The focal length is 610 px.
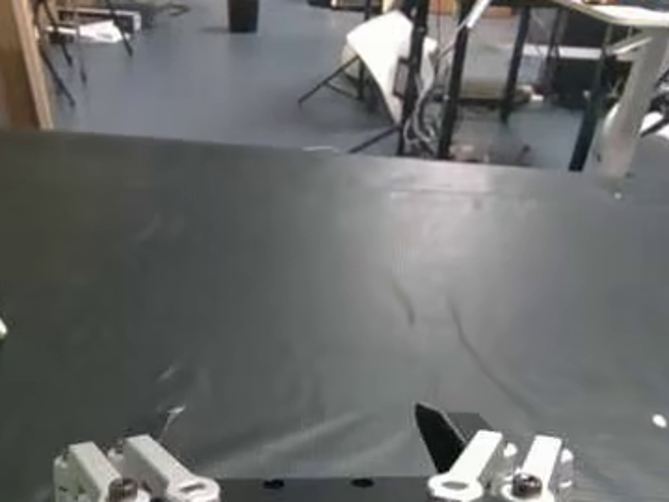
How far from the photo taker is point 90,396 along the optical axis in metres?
0.29

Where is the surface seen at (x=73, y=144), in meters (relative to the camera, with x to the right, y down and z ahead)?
(-0.252, -0.103, 0.571)

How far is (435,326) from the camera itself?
1.194 feet

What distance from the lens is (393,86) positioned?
3.17 m

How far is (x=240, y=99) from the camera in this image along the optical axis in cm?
343.7

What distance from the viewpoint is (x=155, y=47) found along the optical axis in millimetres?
4441

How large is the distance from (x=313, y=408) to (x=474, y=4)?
6.473 feet

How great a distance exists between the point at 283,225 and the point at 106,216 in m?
0.14

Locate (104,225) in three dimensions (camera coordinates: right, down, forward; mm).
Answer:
(-171, -19, 440)

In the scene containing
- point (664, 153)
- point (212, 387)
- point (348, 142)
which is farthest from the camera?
point (348, 142)

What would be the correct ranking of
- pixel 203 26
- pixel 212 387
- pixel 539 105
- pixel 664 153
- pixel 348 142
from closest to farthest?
pixel 212 387, pixel 664 153, pixel 348 142, pixel 539 105, pixel 203 26

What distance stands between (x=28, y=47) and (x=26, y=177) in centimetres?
64.1

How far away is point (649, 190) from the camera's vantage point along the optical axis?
553mm

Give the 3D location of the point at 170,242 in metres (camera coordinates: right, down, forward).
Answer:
(-0.117, -0.006, 0.425)

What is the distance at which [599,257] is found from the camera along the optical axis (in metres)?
0.45

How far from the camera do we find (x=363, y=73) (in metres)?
3.46

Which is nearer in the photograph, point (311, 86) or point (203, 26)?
point (311, 86)

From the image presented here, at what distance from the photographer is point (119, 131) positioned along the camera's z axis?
2927 millimetres

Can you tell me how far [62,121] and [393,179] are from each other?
288.9 cm

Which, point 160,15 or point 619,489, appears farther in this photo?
point 160,15

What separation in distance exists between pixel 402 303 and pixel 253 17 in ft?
16.65

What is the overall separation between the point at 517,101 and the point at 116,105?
223.0 centimetres

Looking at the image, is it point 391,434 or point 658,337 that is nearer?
point 391,434
